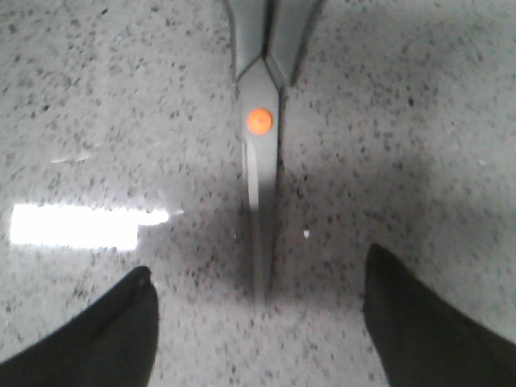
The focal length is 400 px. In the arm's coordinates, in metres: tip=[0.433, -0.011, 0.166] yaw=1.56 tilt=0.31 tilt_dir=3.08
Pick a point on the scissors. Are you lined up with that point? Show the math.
Scissors: at (269, 28)
Going straight down, the gripper lands at: (262, 255)
Offset right in the image: about 0.005 m
Offset up in the image: about 0.090 m
Image right, in the arm's axes = (cos(yaw), sin(yaw)) = (cos(1.56), sin(1.56)) = (0.011, 1.000)
Image up, in the arm's axes = (-sin(yaw), cos(yaw)) = (-1.000, 0.011)
Move = offset right * image right + offset up * image up = 0.005 * (0.011, 1.000) + 0.090 * (-1.000, 0.011) = (-0.090, 0.006) m
Goal = tip + move = (0.433, -0.011) + (-0.090, 0.006) = (0.343, -0.005) m
Distance to move = sqrt((-0.090)^2 + 0.006^2) = 0.090 m
Lined up (within 0.02 m)? 0.090 >= 0.02, so no
